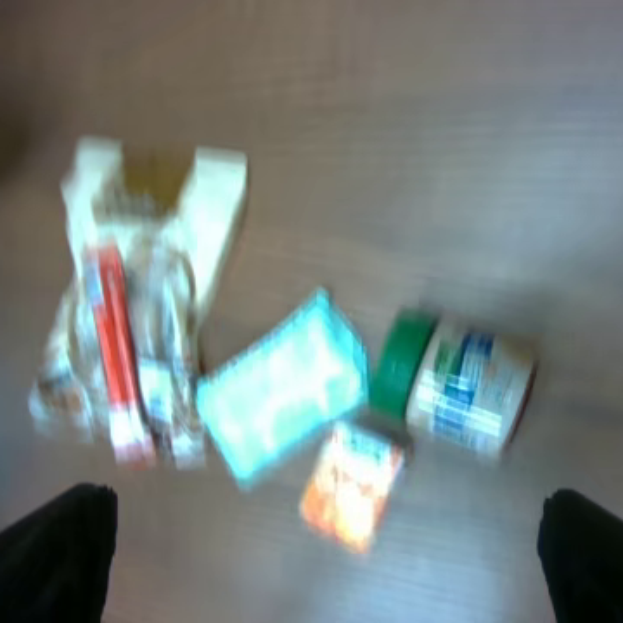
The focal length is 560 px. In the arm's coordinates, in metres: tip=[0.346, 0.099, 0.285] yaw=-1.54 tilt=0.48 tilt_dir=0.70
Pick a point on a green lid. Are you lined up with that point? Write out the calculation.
Green lid: pixel (414, 326)
Where the gripper would land: (459, 347)
Offset right in the picture ~ -0.029 m
Offset up in the picture ~ 0.010 m
Picture right, in the arm's axes = (cos(yaw), sin(yaw)) = (cos(-1.54), sin(-1.54)) = (0.031, -1.000)
Picture up, in the arm's axes = (-sin(yaw), cos(yaw)) = (1.000, 0.031)
Move = offset right * picture right + offset up * picture up = -0.029 * (0.031, -1.000) + 0.010 * (1.000, 0.031) = (0.009, 0.029) m
New position = tip + move = (0.346, 0.099) + (0.009, 0.029) = (0.355, 0.128) m
Length of the move = sqrt(0.009**2 + 0.029**2) = 0.030 m
Lined up (within 0.02 m)? 0.030 >= 0.02, so no
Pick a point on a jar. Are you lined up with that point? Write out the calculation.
Jar: pixel (452, 378)
Where the gripper would land: (459, 347)
Offset right in the picture ~ -0.003 m
Offset up in the picture ~ -0.017 m
Picture right, in the arm's axes = (cos(yaw), sin(yaw)) = (cos(-1.54), sin(-1.54)) = (0.031, -1.000)
Picture up, in the arm's axes = (-sin(yaw), cos(yaw)) = (1.000, 0.031)
Move = offset right * picture right + offset up * picture up = -0.003 * (0.031, -1.000) + (-0.017) * (1.000, 0.031) = (-0.017, 0.002) m
New position = tip + move = (0.346, 0.099) + (-0.017, 0.002) = (0.329, 0.101) m
Length of the move = sqrt((-0.017)**2 + 0.002**2) = 0.017 m
Lined up (within 0.02 m)? 0.017 < 0.02, so yes
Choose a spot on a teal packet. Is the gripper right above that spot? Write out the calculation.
Teal packet: pixel (288, 386)
Where the gripper would land: (459, 347)
Offset right in the picture ~ -0.119 m
Offset up in the picture ~ -0.037 m
Picture right, in the arm's axes = (cos(yaw), sin(yaw)) = (cos(-1.54), sin(-1.54)) = (0.031, -1.000)
Picture up, in the arm's axes = (-sin(yaw), cos(yaw)) = (1.000, 0.031)
Move = offset right * picture right + offset up * picture up = -0.119 * (0.031, -1.000) + (-0.037) * (1.000, 0.031) = (-0.041, 0.118) m
New position = tip + move = (0.346, 0.099) + (-0.041, 0.118) = (0.305, 0.217) m
Length of the move = sqrt((-0.041)**2 + 0.118**2) = 0.125 m
Lined up (within 0.02 m)? 0.125 >= 0.02, so no
